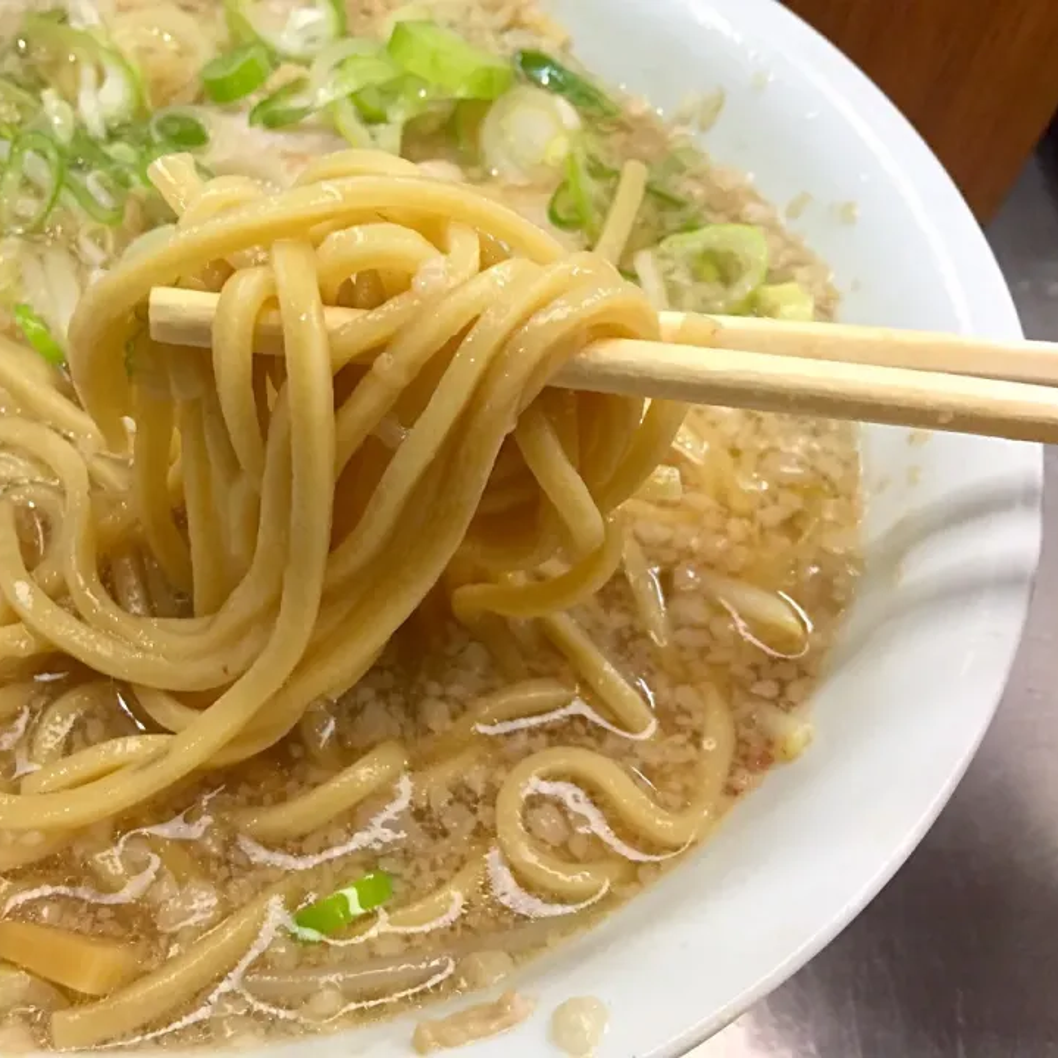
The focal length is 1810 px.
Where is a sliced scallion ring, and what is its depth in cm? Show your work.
Pixel: (448, 60)
Endpoints: (390, 36), (509, 87)
Size in the image = sqrt((509 - 390)**2 + (87 - 36)**2) = 129 px
True size ~ 2.2 cm
Depth = focal length * true size / size in the image = 1810 * 2.2 / 129 = 30.9 cm
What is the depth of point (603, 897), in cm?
24.6
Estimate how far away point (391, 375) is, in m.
0.221
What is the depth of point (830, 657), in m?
0.260
